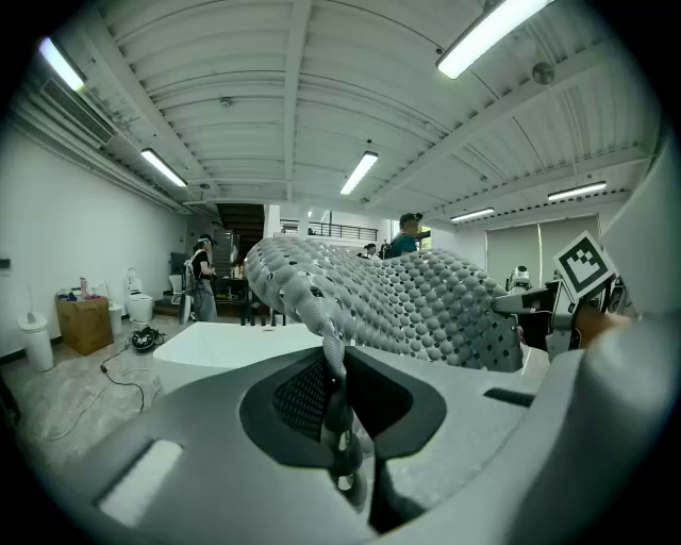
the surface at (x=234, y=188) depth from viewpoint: 304cm.
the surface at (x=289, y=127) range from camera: 137cm.
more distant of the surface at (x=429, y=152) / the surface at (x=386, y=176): The surface at (x=386, y=176).
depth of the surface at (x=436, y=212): 390cm.
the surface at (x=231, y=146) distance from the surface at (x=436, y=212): 478cm.
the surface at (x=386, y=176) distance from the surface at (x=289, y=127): 190cm.
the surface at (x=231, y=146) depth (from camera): 172cm.
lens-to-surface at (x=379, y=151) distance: 199cm.
